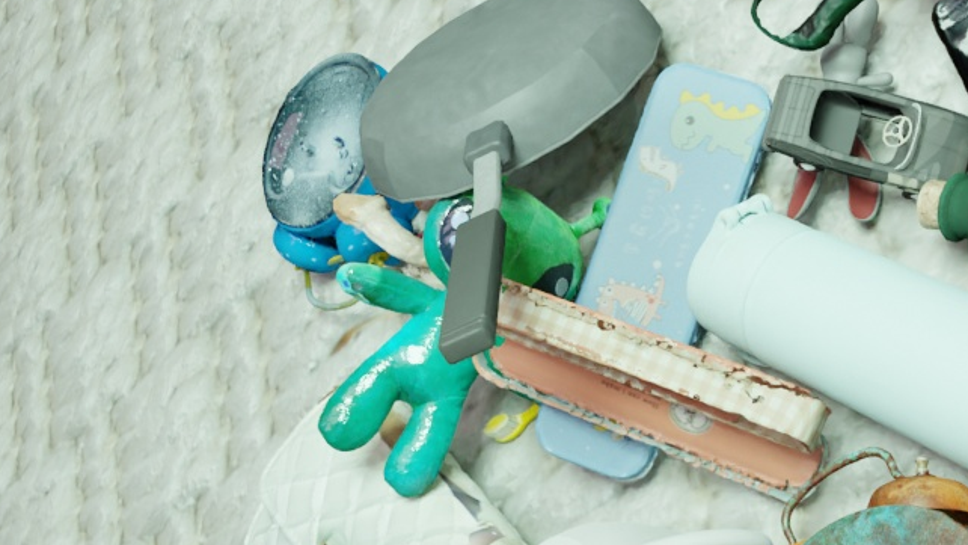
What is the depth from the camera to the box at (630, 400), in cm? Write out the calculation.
Edge pixels: (498, 326), (822, 455)
Actual span across the view ≈ 16.1 cm
Apparent span = √((822 − 498)² + (455 − 326)²) = 349 px
Focal length ≈ 1380 px
Distance from the camera = focal length × actual span ÷ apparent span = 1380 × 16.1 ÷ 349 = 63.7 cm
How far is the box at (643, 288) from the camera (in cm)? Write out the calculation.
Edge pixels: (722, 72), (585, 467)
Actual span across the view ≈ 20.7 cm
Apparent span = √((722 − 585)² + (467 − 72)²) = 418 px
Distance from the camera = focal length × actual span ÷ apparent span = 1380 × 20.7 ÷ 418 = 68.3 cm
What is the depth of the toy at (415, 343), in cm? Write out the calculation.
Edge pixels: (606, 201), (393, 490)
Actual span across the view ≈ 18.6 cm
Apparent span = √((606 − 393)² + (490 − 201)²) = 359 px
Distance from the camera = focal length × actual span ÷ apparent span = 1380 × 18.6 ÷ 359 = 71.5 cm
